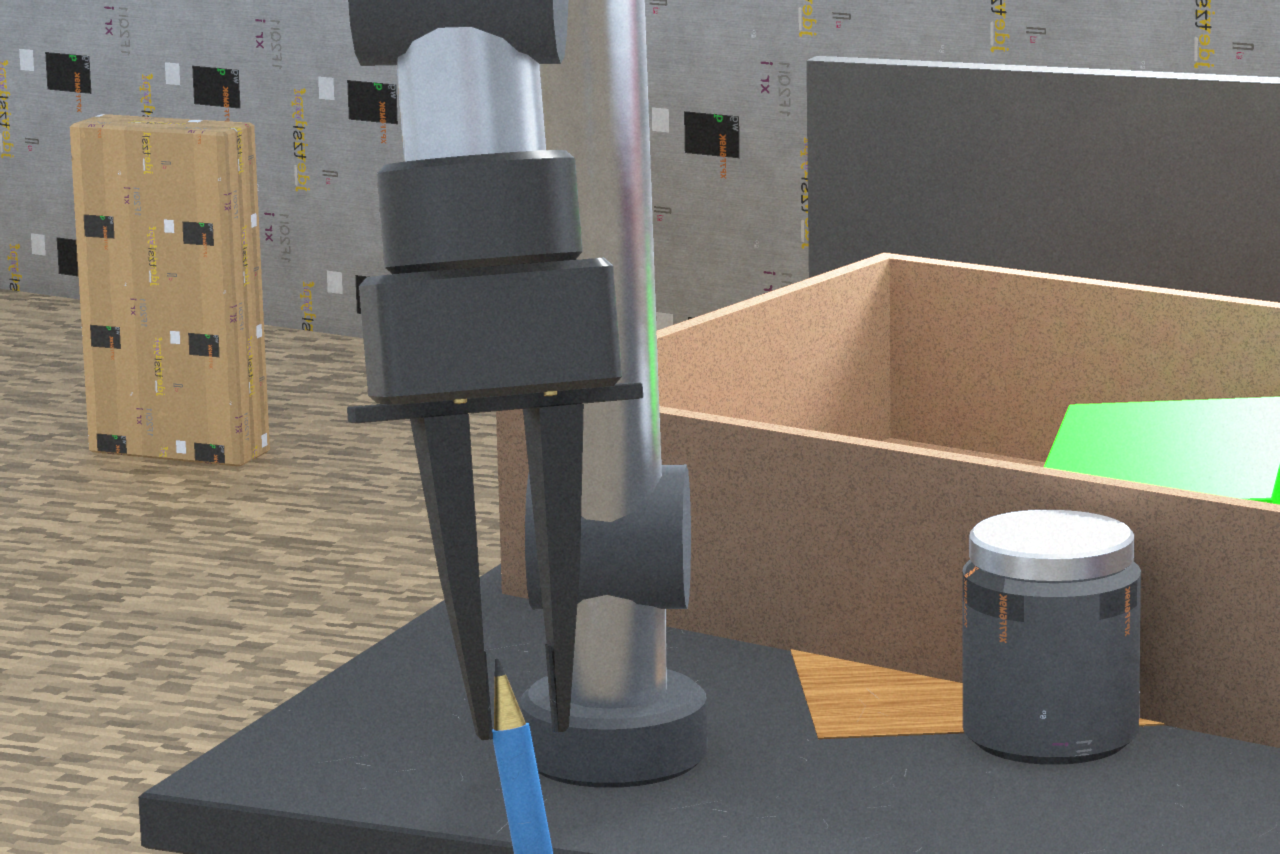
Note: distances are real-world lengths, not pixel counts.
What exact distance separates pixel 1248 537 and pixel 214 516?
334.5 cm

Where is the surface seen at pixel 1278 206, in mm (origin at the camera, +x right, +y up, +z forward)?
(419, 145, 2556)

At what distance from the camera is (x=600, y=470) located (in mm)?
1842

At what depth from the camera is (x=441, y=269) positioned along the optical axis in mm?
1429

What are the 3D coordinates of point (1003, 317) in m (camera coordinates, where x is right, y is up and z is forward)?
(0.225, 0.068, 2.411)

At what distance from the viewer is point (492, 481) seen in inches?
207.20

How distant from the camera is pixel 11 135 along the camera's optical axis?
6398mm

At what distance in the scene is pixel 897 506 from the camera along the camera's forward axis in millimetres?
2012

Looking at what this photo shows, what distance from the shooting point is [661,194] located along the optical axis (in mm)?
5717

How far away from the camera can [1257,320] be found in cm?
230.6

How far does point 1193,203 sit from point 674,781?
33.15 inches

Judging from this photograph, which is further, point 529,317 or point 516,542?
point 516,542

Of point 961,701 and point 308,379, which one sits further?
point 308,379

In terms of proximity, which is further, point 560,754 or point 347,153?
point 347,153

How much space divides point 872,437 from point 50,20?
4.041 m

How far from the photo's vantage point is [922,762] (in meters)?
1.900

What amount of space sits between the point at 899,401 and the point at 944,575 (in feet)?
1.560
